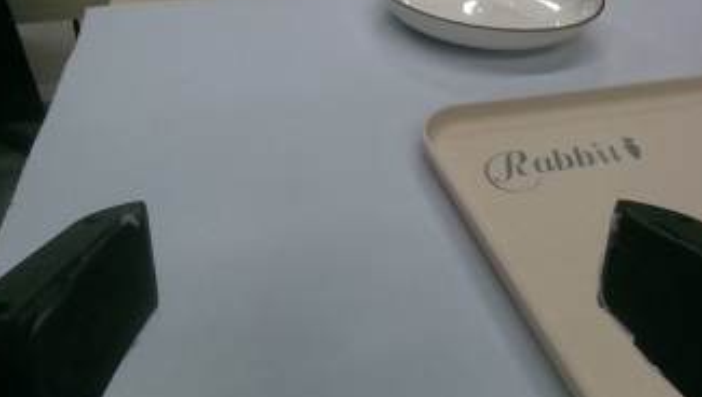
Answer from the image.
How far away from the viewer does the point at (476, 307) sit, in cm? approx. 20.4cm
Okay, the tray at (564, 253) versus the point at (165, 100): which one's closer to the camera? the tray at (564, 253)
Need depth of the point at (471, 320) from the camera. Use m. approx. 0.200m
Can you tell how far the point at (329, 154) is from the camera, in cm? approx. 27.1cm
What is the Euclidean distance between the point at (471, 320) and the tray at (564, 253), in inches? approx. 2.3in
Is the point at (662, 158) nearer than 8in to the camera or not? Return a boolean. false
